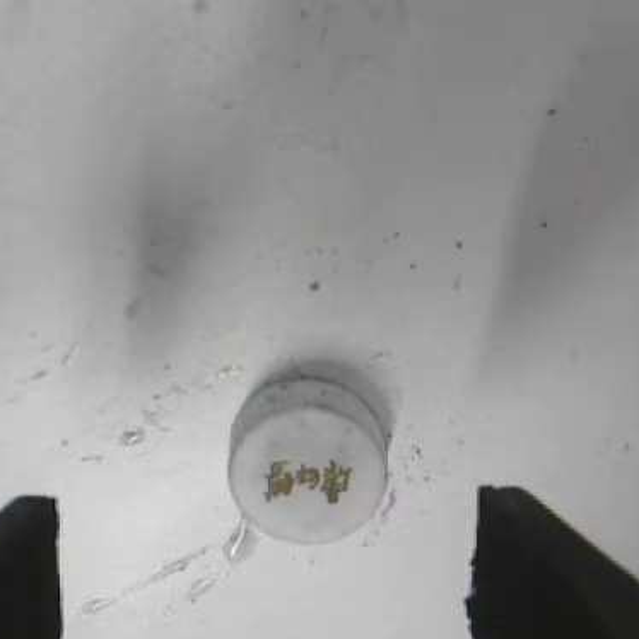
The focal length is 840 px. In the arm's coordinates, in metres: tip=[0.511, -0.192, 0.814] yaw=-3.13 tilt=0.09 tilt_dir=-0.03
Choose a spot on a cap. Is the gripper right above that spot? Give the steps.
Cap: pixel (308, 458)
Where the gripper would land: (280, 459)
Error right in the picture ≈ 0.004 m
Error up in the picture ≈ 0.001 m
Picture right, in the arm's axes = (cos(yaw), sin(yaw)) = (cos(-3.13), sin(-3.13)) = (-1.000, -0.012)
Picture up, in the arm's axes = (-sin(yaw), cos(yaw)) = (0.012, -1.000)
Move = error right × picture right + error up × picture up = 0.004 × (-1.000, -0.012) + 0.001 × (0.012, -1.000) = (-0.004, -0.001) m
Target = tip + move = (0.511, -0.192) + (-0.004, -0.001) = (0.507, -0.193) m
Length of the move = √((-0.004)² + (-0.001)²) = 0.004 m
Lined up (within 0.02 m)? 0.004 < 0.02, so yes
